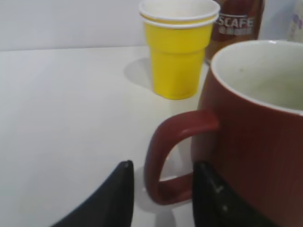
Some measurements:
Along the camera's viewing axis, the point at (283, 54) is 0.165 metres out.
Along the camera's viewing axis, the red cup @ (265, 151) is 0.115 metres out.
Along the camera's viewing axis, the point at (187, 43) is 0.221 metres out.
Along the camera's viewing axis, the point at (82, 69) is 0.320 metres out.
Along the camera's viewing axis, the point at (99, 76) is 0.305 metres out.
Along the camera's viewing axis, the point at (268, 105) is 0.109 metres out.
